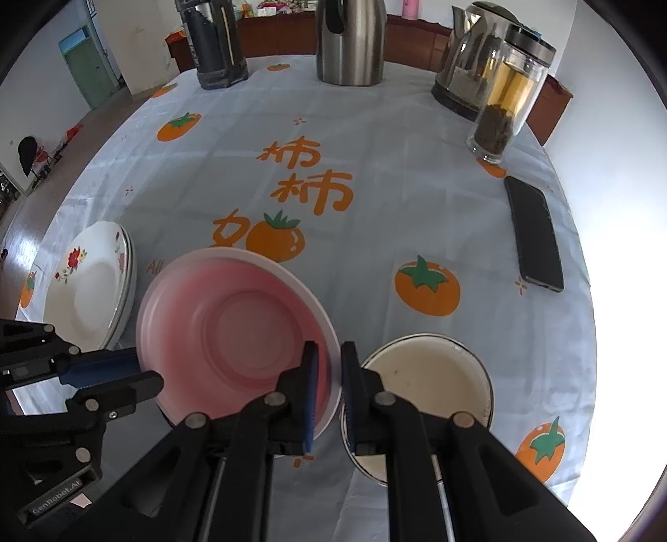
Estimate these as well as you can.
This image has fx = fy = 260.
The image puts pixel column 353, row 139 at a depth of 306 mm.
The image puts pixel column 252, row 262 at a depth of 134 mm.
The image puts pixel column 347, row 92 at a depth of 373 mm.
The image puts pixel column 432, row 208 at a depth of 258 mm.
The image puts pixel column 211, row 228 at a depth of 246 mm.
